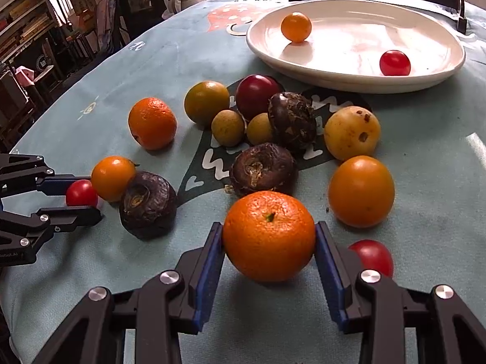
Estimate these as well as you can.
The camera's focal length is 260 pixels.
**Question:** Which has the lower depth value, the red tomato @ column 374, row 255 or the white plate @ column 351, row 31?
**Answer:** the red tomato

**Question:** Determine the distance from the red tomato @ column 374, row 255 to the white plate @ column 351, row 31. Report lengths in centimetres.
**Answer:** 30.6 cm

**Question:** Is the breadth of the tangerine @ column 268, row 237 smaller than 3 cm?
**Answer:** no

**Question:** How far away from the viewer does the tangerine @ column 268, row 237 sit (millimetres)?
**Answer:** 102 mm

